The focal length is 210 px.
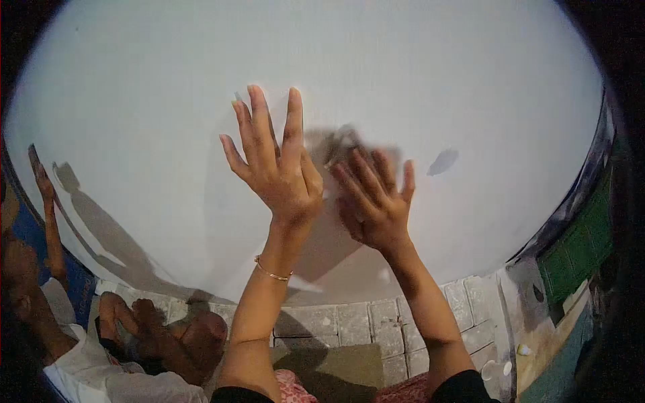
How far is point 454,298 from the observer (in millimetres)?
600

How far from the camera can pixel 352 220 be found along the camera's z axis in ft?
0.88

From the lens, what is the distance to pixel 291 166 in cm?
19.1

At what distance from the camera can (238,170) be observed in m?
0.21

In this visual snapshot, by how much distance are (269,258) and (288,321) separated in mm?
475

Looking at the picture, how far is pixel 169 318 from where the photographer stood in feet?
1.90

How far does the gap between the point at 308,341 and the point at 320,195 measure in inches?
22.55

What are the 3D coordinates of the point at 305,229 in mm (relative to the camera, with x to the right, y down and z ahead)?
(-7, 31, 248)

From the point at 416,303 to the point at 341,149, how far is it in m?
0.26

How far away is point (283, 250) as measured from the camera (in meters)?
0.25

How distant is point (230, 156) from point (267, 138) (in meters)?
0.05

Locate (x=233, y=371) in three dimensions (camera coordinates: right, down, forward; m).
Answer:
(-0.116, 0.254, 0.217)

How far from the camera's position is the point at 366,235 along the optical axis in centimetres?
27.4

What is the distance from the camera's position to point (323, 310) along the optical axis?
24.81 inches

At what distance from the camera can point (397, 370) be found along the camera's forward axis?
0.46 metres

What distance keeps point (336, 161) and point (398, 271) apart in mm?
188

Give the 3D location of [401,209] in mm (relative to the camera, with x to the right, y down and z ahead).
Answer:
(120, 8, 257)
